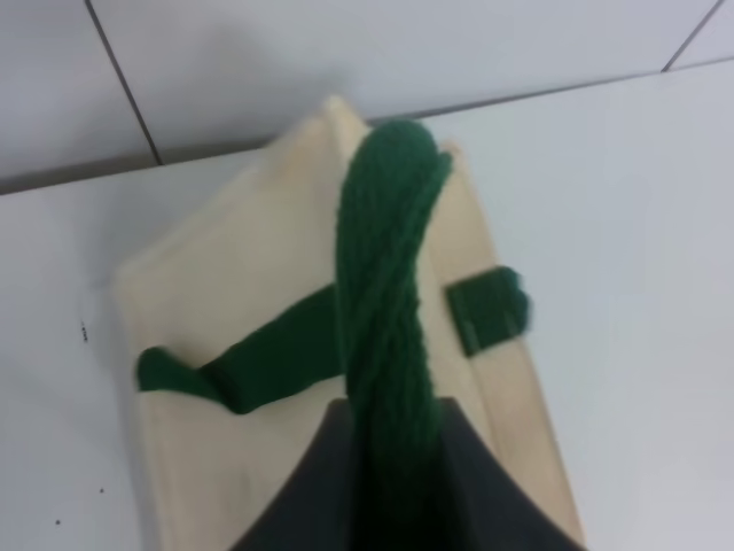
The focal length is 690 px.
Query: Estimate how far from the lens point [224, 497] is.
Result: around 42.5 centimetres
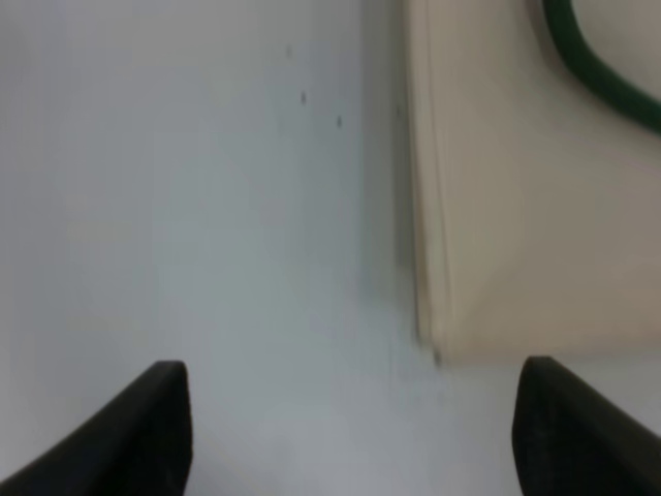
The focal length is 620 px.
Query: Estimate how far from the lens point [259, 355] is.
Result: around 35.3 centimetres
